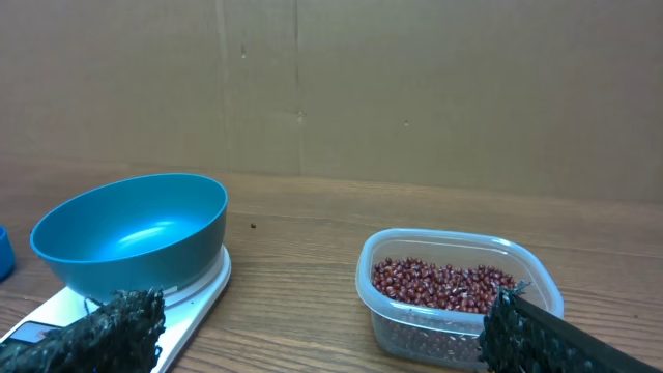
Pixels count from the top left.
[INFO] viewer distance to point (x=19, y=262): 16 inches
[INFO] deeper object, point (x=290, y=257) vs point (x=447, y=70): Point (x=447, y=70)
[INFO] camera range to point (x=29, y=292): 14 inches
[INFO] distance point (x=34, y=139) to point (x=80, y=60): 10 inches
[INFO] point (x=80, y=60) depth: 25 inches
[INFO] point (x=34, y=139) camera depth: 29 inches
